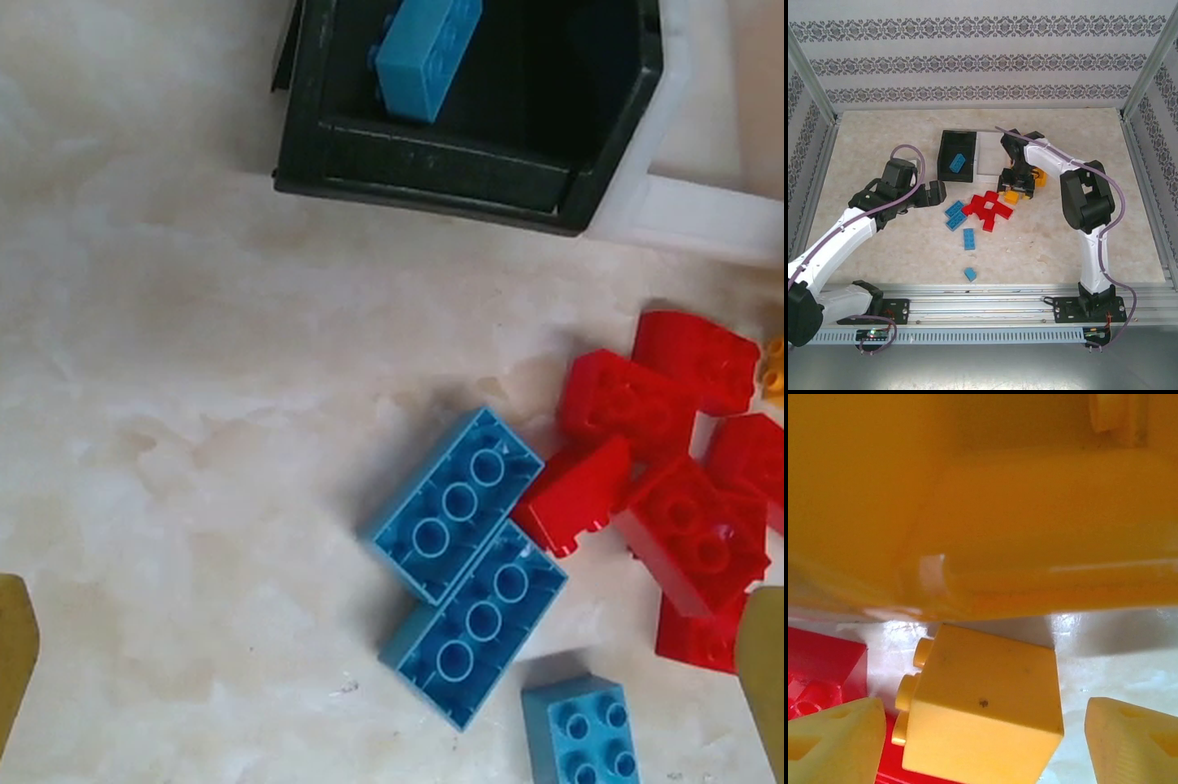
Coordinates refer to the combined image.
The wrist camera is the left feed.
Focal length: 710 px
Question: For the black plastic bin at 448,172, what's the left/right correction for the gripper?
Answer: 0.021 m right, approximately.

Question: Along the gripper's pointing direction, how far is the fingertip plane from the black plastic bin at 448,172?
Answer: It's 0.183 m.

